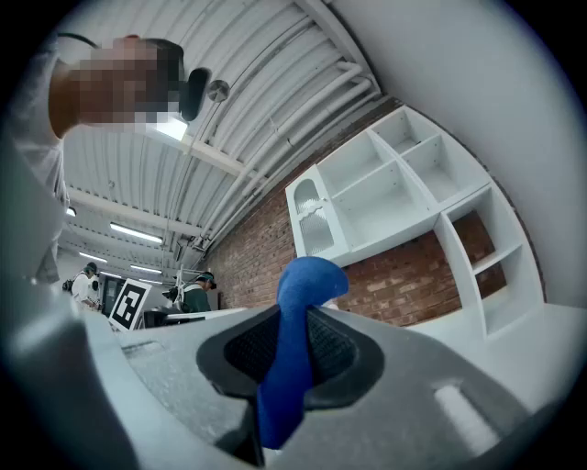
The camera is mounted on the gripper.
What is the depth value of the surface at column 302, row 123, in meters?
Estimated at 1.164 meters.
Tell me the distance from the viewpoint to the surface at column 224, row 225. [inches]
Looks like 90.1 inches.
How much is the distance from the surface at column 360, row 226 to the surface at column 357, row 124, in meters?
Roughly 1.111 meters.
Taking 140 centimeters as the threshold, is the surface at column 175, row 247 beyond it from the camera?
Yes.
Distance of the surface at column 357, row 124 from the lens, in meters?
Roughly 1.097 meters.
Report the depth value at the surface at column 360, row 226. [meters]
0.822 meters or so.
